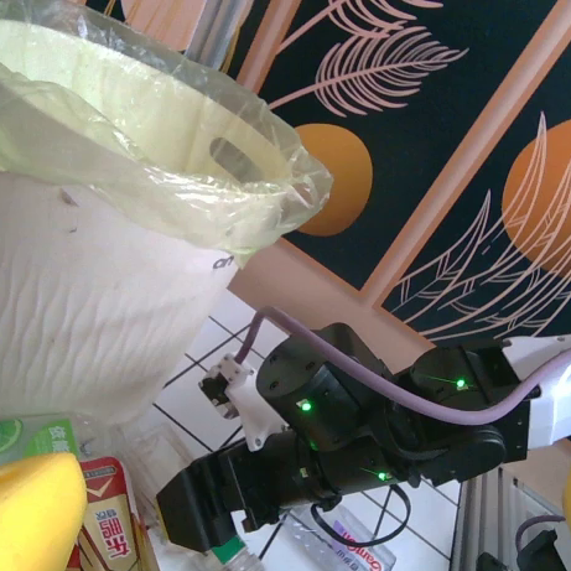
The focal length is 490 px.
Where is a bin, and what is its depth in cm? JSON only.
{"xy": [123, 174], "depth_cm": 30.4}
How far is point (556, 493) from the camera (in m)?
0.800
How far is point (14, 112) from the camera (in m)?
0.289
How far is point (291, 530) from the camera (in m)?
0.510
